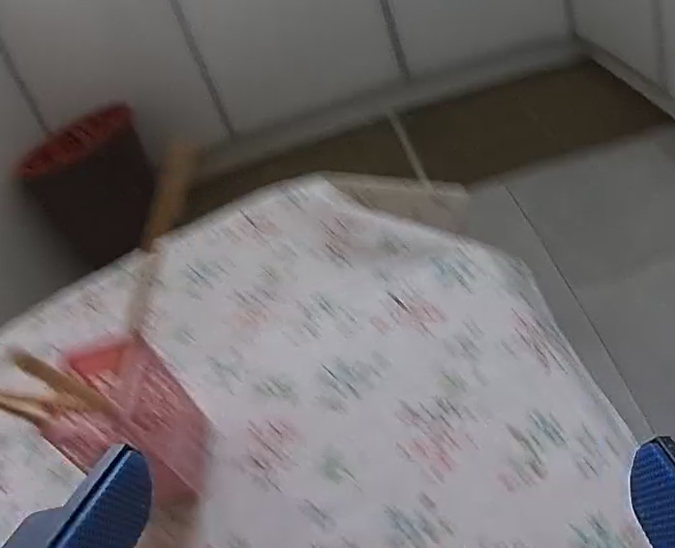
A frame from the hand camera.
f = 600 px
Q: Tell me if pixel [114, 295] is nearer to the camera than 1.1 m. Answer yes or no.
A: Yes.
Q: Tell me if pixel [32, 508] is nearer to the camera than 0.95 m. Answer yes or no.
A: Yes.
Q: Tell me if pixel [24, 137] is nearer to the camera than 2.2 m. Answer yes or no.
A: Yes.
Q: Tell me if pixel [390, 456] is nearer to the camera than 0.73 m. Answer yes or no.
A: Yes.
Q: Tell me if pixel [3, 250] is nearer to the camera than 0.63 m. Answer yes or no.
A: No.
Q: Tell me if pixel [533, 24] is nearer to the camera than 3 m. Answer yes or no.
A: Yes.
